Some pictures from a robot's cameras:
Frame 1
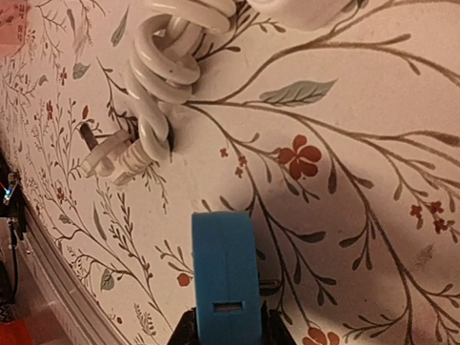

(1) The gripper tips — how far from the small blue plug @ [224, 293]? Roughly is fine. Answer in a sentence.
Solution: The small blue plug @ [224, 293] is 25 millimetres away.
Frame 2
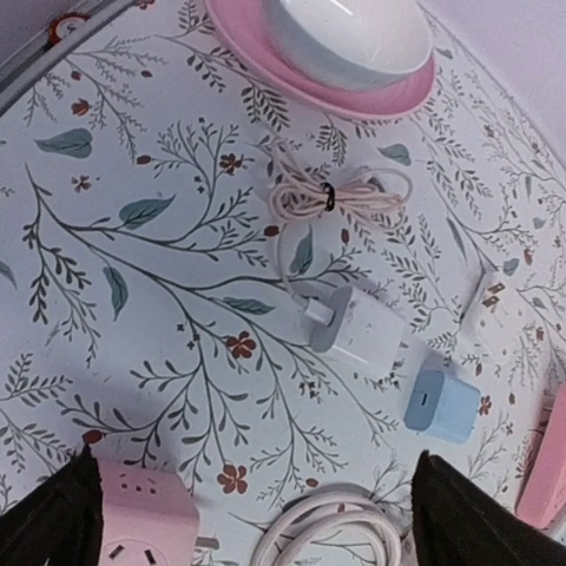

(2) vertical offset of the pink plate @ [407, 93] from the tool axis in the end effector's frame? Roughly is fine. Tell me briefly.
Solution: Looks like 97 millimetres up.
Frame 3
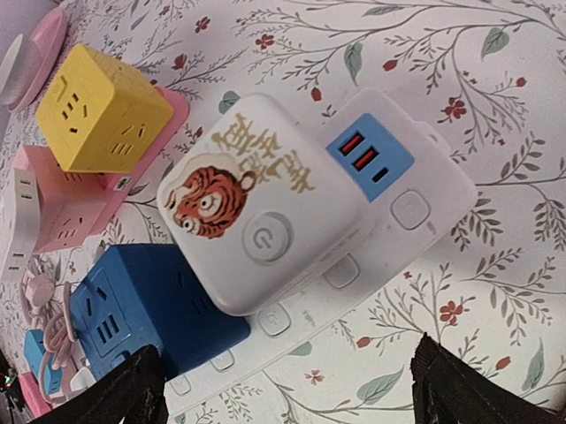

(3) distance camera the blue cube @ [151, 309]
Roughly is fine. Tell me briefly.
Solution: Looks like 102 millimetres.
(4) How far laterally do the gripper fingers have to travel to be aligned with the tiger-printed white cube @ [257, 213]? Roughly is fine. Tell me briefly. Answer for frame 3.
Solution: Close to 9 millimetres to the left.
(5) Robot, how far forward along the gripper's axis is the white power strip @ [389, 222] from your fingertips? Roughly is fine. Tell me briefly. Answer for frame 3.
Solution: 51 millimetres from the fingertips.
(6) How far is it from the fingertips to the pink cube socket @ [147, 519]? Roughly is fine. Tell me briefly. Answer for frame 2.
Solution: Around 70 millimetres to the pink cube socket @ [147, 519].
